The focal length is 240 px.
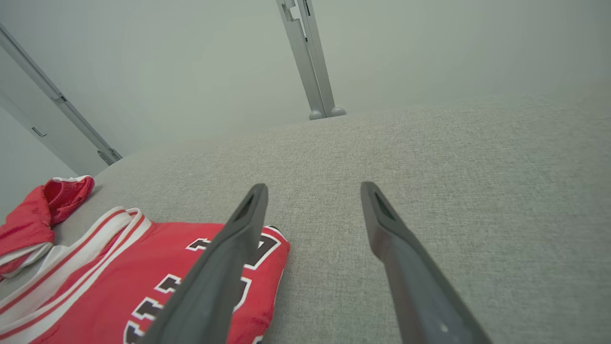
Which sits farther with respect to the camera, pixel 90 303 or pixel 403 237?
pixel 90 303

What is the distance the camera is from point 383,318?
13.4 centimetres

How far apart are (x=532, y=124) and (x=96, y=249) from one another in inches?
16.41

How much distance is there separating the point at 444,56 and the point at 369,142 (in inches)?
15.82

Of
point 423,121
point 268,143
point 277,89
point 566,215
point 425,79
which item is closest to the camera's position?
point 566,215

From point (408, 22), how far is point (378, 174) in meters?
0.437

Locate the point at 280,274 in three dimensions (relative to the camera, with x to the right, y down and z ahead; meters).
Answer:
(-0.017, 0.072, 0.160)

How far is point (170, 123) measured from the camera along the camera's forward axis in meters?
0.858

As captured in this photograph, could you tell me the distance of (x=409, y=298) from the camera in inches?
2.48

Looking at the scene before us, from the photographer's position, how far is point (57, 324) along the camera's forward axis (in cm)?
15.3

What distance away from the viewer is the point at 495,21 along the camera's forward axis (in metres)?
0.445

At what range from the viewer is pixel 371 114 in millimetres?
340

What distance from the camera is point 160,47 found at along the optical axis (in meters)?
0.664

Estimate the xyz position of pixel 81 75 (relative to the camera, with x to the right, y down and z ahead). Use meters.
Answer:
(-0.803, -0.339, 0.804)

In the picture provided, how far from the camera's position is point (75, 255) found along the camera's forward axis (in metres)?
0.190

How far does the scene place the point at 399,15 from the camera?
0.481m

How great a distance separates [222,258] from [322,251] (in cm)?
11.9

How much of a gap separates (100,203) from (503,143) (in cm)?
52.6

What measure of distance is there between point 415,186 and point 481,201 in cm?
4.7

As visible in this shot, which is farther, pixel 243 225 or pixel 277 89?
pixel 277 89

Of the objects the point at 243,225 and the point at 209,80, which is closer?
the point at 243,225

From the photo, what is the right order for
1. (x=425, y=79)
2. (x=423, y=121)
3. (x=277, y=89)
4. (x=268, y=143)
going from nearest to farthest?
1. (x=423, y=121)
2. (x=268, y=143)
3. (x=425, y=79)
4. (x=277, y=89)

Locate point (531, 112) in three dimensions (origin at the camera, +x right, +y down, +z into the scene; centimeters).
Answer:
(23.7, -6.1, 23.7)
